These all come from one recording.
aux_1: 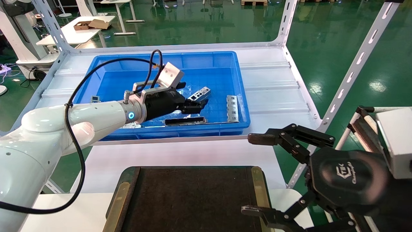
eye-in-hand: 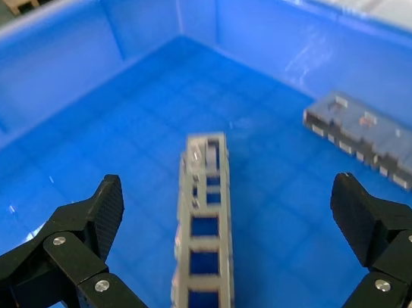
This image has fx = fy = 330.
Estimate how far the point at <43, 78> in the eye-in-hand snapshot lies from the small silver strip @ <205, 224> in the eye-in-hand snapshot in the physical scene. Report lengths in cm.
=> 19.0 cm or so.
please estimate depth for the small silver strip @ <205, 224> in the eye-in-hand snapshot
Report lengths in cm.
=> 18.6 cm, roughly.
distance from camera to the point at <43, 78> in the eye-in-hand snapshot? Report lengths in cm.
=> Its depth is about 27.5 cm.
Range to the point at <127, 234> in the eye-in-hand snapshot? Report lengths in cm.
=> Roughly 21.4 cm from the viewpoint.
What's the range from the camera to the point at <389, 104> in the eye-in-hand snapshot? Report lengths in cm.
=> Depth: 23.6 cm.
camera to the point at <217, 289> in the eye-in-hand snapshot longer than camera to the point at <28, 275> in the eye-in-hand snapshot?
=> Yes.
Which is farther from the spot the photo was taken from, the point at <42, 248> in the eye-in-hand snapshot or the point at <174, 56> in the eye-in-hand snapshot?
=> It would be the point at <174, 56> in the eye-in-hand snapshot.
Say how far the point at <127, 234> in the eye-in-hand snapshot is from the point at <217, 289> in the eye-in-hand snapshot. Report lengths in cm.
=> Close to 8.1 cm.
